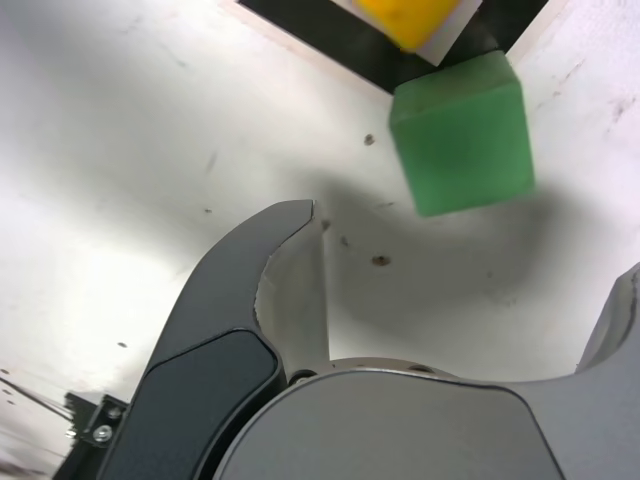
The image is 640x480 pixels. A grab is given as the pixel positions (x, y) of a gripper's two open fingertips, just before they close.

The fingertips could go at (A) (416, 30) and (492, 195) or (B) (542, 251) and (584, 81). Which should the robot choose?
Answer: A

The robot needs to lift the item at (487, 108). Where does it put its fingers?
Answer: [[379, 147], [549, 96]]

